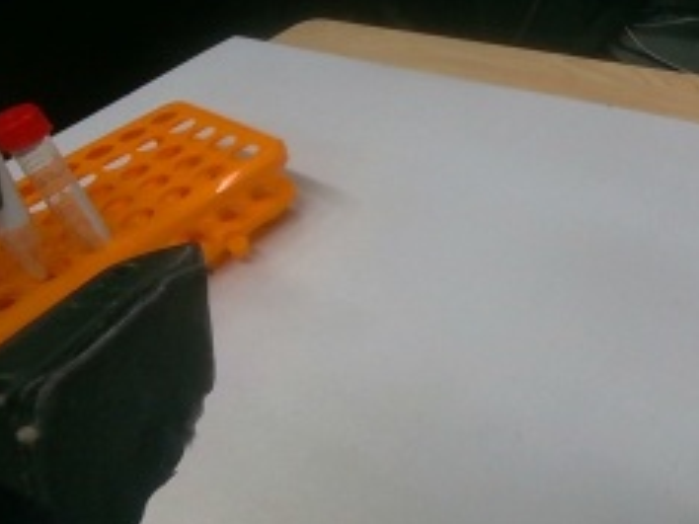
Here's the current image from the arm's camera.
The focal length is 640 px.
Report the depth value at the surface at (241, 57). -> I'd estimate 603 millimeters.
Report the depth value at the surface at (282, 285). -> I'd estimate 352 millimeters.
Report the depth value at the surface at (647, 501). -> I'd estimate 215 millimeters.
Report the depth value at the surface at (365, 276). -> I'd estimate 340 millimeters.
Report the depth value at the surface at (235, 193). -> I'd estimate 359 millimeters.
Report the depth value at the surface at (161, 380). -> I'd estimate 81 millimeters.
